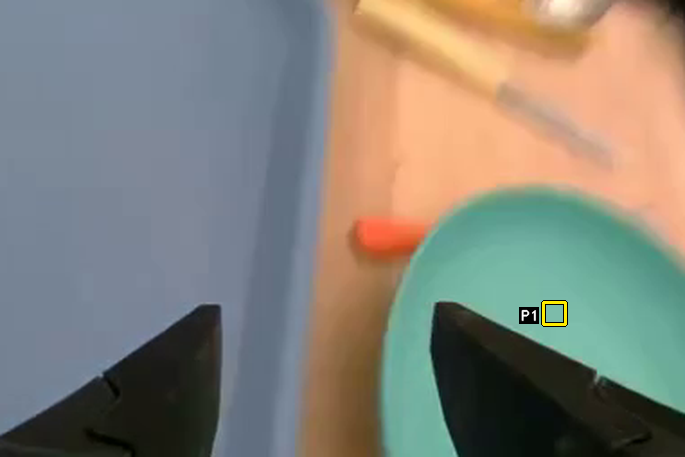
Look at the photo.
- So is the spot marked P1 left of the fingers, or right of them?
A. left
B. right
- B. right
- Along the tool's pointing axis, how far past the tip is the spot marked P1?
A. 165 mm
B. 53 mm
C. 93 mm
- A. 165 mm
